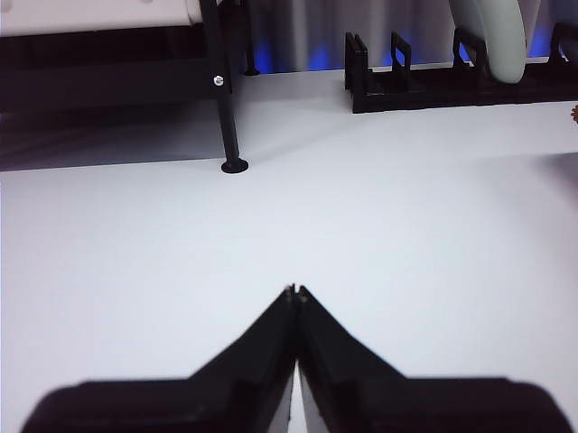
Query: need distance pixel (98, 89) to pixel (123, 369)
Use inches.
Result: 9.5in
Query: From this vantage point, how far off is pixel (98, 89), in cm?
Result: 35.5cm
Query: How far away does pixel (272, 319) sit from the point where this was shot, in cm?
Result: 10.5cm
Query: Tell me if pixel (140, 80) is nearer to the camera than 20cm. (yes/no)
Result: no
